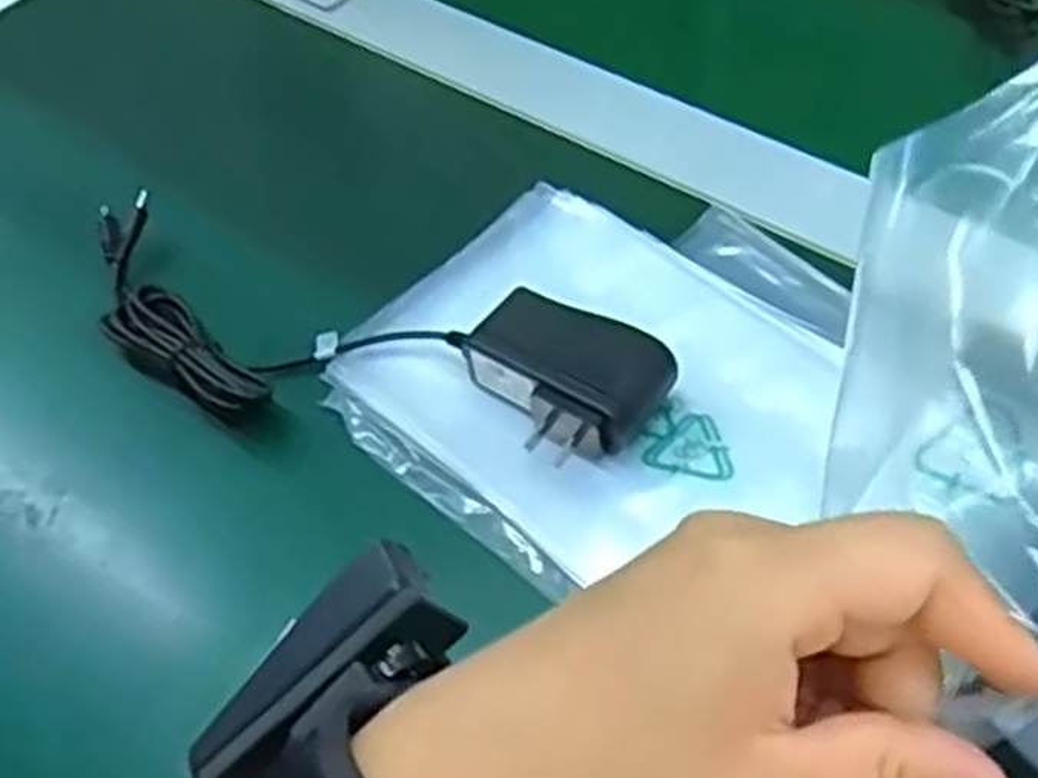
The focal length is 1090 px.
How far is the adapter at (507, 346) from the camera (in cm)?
42.7
